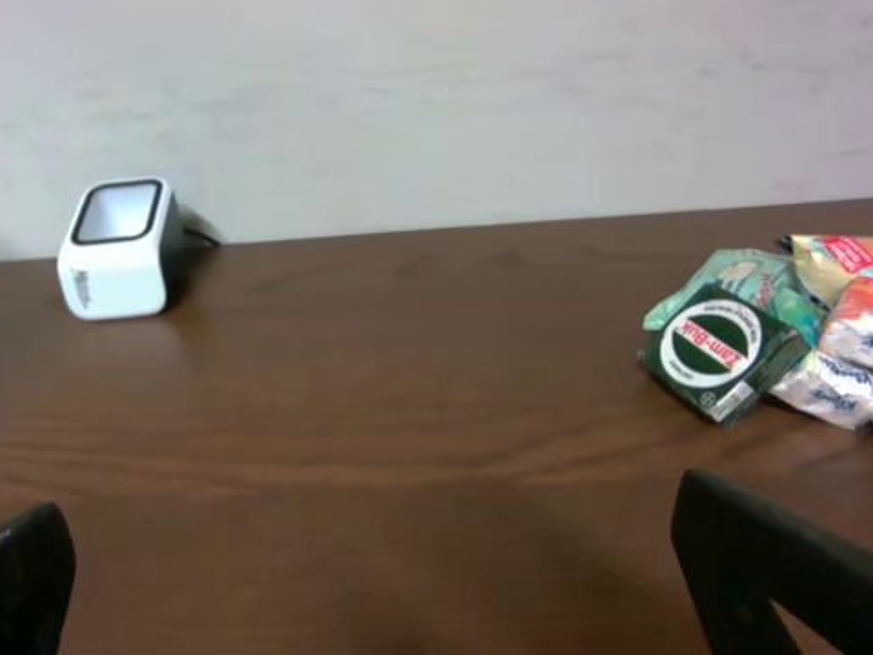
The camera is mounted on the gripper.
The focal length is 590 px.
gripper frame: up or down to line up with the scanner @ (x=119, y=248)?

down

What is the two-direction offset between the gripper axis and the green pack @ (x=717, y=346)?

204 mm to the right and 78 mm down

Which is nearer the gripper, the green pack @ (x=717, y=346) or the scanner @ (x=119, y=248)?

the green pack

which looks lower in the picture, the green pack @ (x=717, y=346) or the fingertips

the fingertips

